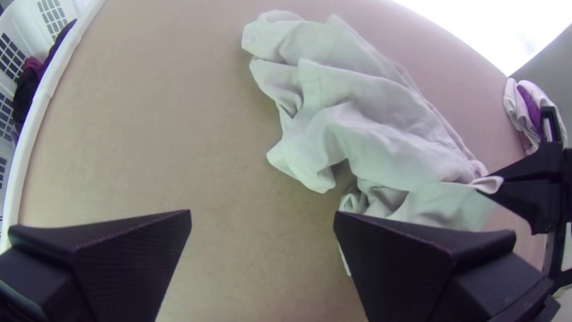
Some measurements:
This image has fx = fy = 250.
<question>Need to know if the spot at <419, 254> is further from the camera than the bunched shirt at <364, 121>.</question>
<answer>No</answer>
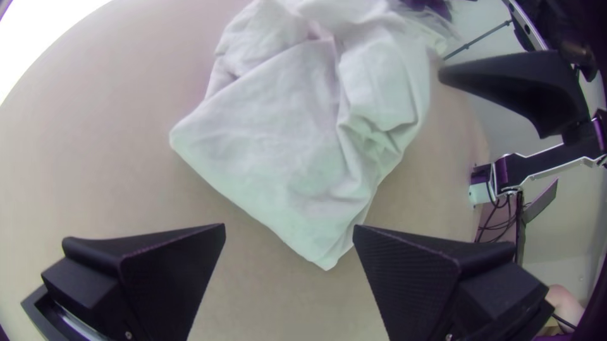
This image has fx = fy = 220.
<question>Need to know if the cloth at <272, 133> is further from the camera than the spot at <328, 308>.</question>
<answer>No</answer>
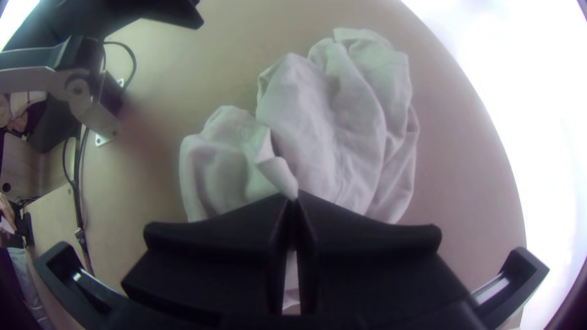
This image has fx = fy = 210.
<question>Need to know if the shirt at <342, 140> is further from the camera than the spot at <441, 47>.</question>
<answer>No</answer>
